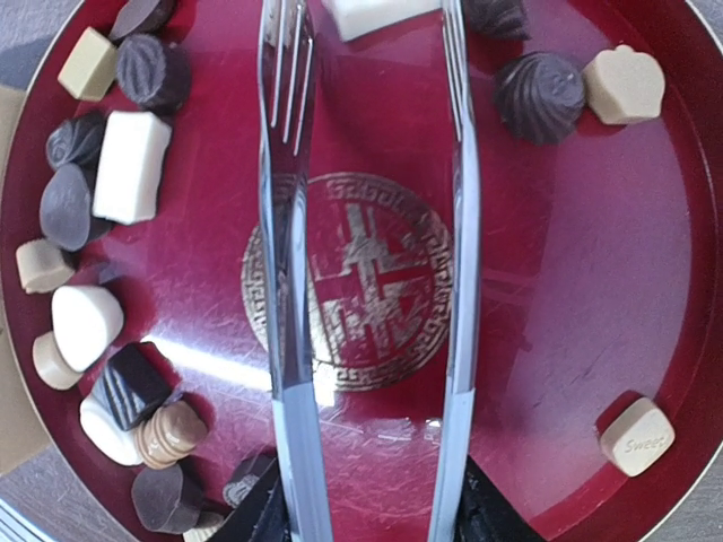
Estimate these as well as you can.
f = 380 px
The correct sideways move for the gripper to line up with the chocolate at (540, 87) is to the right.
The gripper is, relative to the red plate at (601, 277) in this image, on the left.
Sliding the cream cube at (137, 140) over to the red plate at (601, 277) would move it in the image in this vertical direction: down.
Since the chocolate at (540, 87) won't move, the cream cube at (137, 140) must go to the right in the image to meet it.
